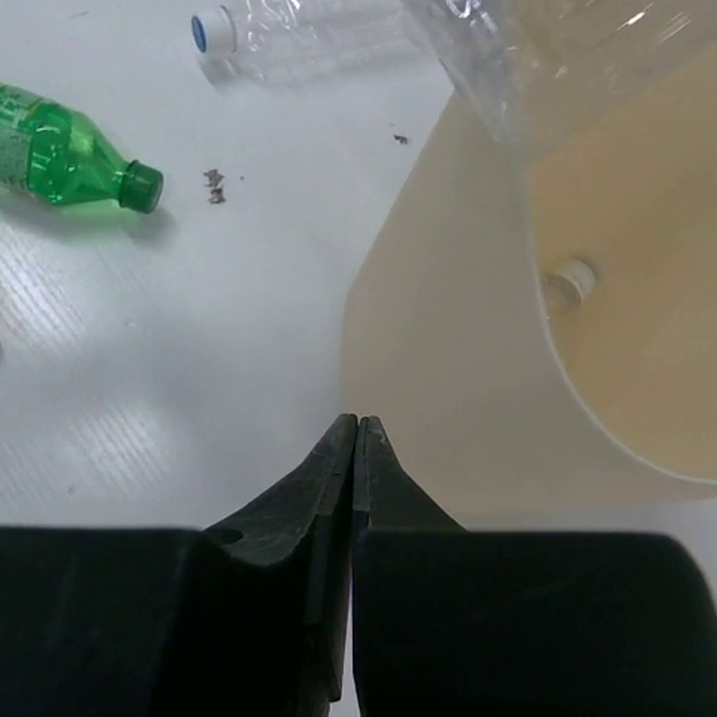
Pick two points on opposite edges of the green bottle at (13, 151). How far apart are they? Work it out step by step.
Real span: about 5.5 cm
Edges: (2, 182), (35, 95)
Span in the image = sqrt((35 - 2)^2 + (182 - 95)^2) = 93 px
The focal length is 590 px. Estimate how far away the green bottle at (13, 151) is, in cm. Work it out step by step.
Distance from the camera = focal length * real span / span in the image = 590 * 5.5 / 93 = 34.9 cm
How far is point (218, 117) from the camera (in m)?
0.451
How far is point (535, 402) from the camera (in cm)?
17.4
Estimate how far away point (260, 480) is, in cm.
37.2
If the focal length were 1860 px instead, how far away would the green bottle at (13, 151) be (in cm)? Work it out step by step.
Distance from the camera = focal length * real span / span in the image = 1860 * 5.5 / 93 = 110.0 cm
